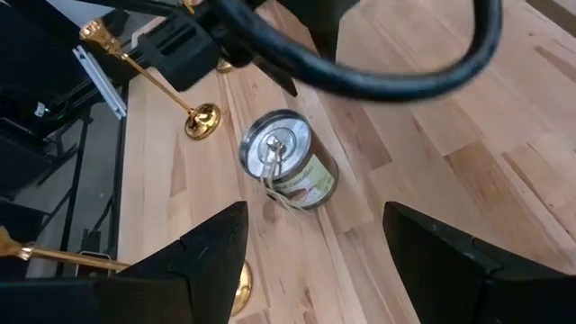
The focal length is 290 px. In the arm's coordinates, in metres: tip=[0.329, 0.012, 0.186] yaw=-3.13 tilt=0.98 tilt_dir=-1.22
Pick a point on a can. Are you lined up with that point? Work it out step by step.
Can: pixel (281, 142)
Going straight down, the gripper lands at: (402, 282)
Error right in the picture: about -0.074 m
Error up in the picture: about 0.114 m
Picture right, in the arm's axes = (cos(yaw), sin(yaw)) = (cos(-3.13), sin(-3.13)) = (-1.000, -0.012)
Picture up, in the arm's axes = (-sin(yaw), cos(yaw)) = (0.012, -1.000)
Move = error right * picture right + error up * picture up = -0.074 * (-1.000, -0.012) + 0.114 * (0.012, -1.000) = (0.075, -0.113) m
Target = tip + move = (0.329, 0.012) + (0.075, -0.113) = (0.404, -0.101) m
Length of the move = sqrt(0.075^2 + (-0.113)^2) = 0.136 m
Lined up (within 0.02 m)? 0.136 >= 0.02, so no
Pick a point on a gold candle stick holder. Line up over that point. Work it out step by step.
Gold candle stick holder: pixel (202, 121)
Going straight down, the gripper lands at: (402, 282)
Error right in the picture: about -0.254 m
Error up in the picture: about 0.250 m
Picture right, in the arm's axes = (cos(yaw), sin(yaw)) = (cos(-3.13), sin(-3.13)) = (-1.000, -0.012)
Picture up, in the arm's axes = (-sin(yaw), cos(yaw)) = (0.012, -1.000)
Move = error right * picture right + error up * picture up = -0.254 * (-1.000, -0.012) + 0.250 * (0.012, -1.000) = (0.257, -0.247) m
Target = tip + move = (0.329, 0.012) + (0.257, -0.247) = (0.586, -0.235) m
Length of the move = sqrt(0.257^2 + (-0.247)^2) = 0.356 m
Lined up before moving (within 0.02 m)? 0.356 >= 0.02, so no
